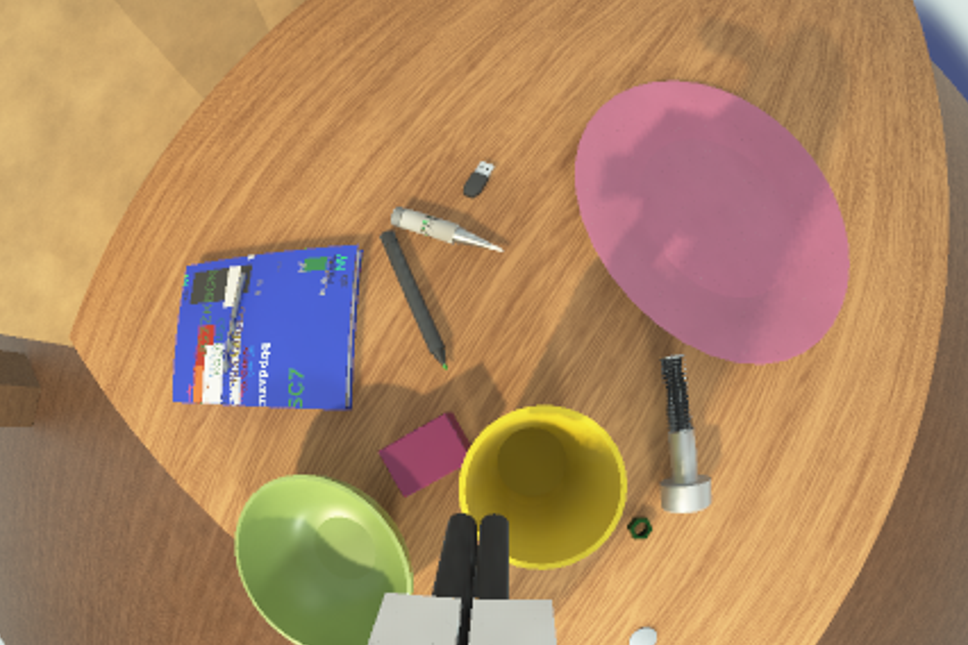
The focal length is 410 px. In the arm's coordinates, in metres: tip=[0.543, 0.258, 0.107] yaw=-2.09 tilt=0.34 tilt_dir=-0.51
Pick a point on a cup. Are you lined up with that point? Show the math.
Cup: at (546, 484)
Where the gripper would land: (491, 482)
Gap right in the image ≈ 0.038 m
Gap up in the image ≈ -0.007 m
Image right, in the arm's axes = (cos(yaw), sin(yaw)) = (cos(-2.09), sin(-2.09)) = (-0.496, -0.868)
Image up, in the arm's axes = (-sin(yaw), cos(yaw)) = (0.868, -0.496)
Move = gap right × image right + gap up × image up = 0.038 × (-0.496, -0.868) + (-0.007) × (0.868, -0.496) = (-0.025, -0.030) m
Goal = tip + move = (0.543, 0.258) + (-0.025, -0.030) = (0.518, 0.228) m
Distance to move = √((-0.025)² + (-0.030)²) = 0.039 m
Lined up (within 0.02 m)? 0.039 ≥ 0.02, so no
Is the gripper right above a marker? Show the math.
Marker: at (414, 296)
Where the gripper would land: (491, 482)
Gap right in the image ≈ -0.059 m
Gap up in the image ≈ 0.125 m
Image right, in the arm's axes = (cos(yaw), sin(yaw)) = (cos(-2.09), sin(-2.09)) = (-0.496, -0.868)
Image up, in the arm's axes = (-sin(yaw), cos(yaw)) = (0.868, -0.496)
Move = gap right × image right + gap up × image up = -0.059 × (-0.496, -0.868) + 0.125 × (0.868, -0.496) = (0.138, -0.011) m
Goal = tip + move = (0.543, 0.258) + (0.138, -0.011) = (0.681, 0.247) m
Distance to move = √(0.138² + (-0.011)²) = 0.138 m
Lined up (within 0.02 m)? 0.138 ≥ 0.02, so no
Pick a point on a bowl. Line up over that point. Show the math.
Bowl: at (321, 562)
Where the gripper would land: (491, 482)
Gap right in the image ≈ -0.136 m
Gap up in the image ≈ -0.080 m
Image right, in the arm's axes = (cos(yaw), sin(yaw)) = (cos(-2.09), sin(-2.09)) = (-0.496, -0.868)
Image up, in the arm's axes = (-sin(yaw), cos(yaw)) = (0.868, -0.496)
Move = gap right × image right + gap up × image up = -0.136 × (-0.496, -0.868) + (-0.080) × (0.868, -0.496) = (-0.002, 0.158) m
Goal = tip + move = (0.543, 0.258) + (-0.002, 0.158) = (0.541, 0.416) m
Distance to move = √((-0.002)² + 0.158²) = 0.158 m
Lined up before moving (within 0.02 m)? 0.158 ≥ 0.02, so no
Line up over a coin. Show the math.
Coin: at (641, 639)
Where the gripper would land: (491, 482)
Gap right in the image ≈ 0.122 m
Gap up in the image ≈ -0.143 m
Image right, in the arm's axes = (cos(yaw), sin(yaw)) = (cos(-2.09), sin(-2.09)) = (-0.496, -0.868)
Image up, in the arm's axes = (-sin(yaw), cos(yaw)) = (0.868, -0.496)
Move = gap right × image right + gap up × image up = 0.122 × (-0.496, -0.868) + (-0.143) × (0.868, -0.496) = (-0.185, -0.035) m
Goal = tip + move = (0.543, 0.258) + (-0.185, -0.035) = (0.358, 0.223) m
Distance to move = √((-0.185)² + (-0.035)²) = 0.188 m
Lined up before moving (within 0.02 m)? 0.188 ≥ 0.02, so no
